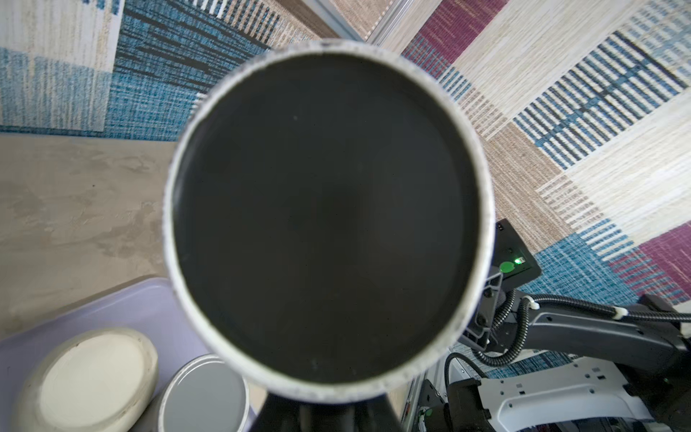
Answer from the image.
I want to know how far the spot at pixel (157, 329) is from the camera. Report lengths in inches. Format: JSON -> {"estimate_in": 12}
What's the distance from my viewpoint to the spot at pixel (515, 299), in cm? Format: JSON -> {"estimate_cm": 31}
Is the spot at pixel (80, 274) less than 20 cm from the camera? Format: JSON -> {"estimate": false}
